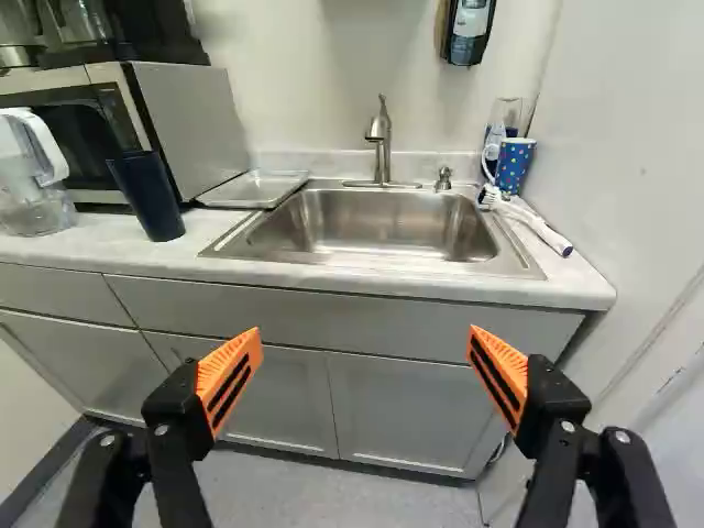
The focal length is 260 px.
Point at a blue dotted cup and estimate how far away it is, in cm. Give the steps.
Location: (515, 166)
Opposite edges: (498, 162), (528, 168)
Apparent size = sqrt((528 - 498)^2 + (168 - 162)^2) = 31 px
True size: about 8.0 cm
Distance from the camera = focal length * true size / apparent size = 260 * 8.0 / 31 = 67.1 cm
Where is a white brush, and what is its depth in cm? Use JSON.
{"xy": [532, 223], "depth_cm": 57.2}
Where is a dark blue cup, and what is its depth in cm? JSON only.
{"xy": [147, 196], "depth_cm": 50.2}
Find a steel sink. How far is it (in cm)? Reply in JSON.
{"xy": [367, 226], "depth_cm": 88.6}
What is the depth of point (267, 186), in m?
0.868
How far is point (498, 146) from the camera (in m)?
0.761
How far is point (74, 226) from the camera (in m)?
0.631
